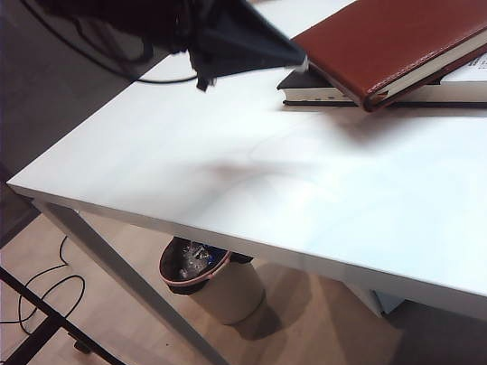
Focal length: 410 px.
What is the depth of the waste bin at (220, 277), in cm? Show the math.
True size: about 32.7 cm
Opposite edges: (167, 247), (258, 304)
Apparent size = sqrt((258 - 167)^2 + (304 - 247)^2) = 107 px
Distance = focal length * true size / apparent size = 410 * 32.7 / 107 = 125.3 cm
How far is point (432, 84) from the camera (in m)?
0.34
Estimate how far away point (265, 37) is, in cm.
32.4
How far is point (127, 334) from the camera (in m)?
1.44
